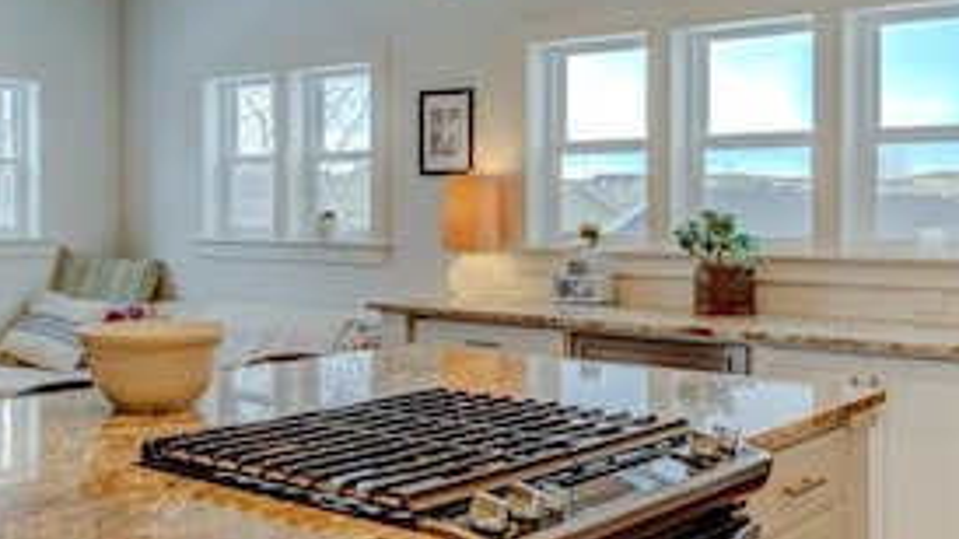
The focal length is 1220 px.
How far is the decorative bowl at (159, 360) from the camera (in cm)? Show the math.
Edges: (81, 344), (221, 344)
Actual size: about 25.1 cm
Apparent size = 221 - 81 = 140 px
Depth = focal length * actual size / apparent size = 1220 * 25.1 / 140 = 218.7 cm
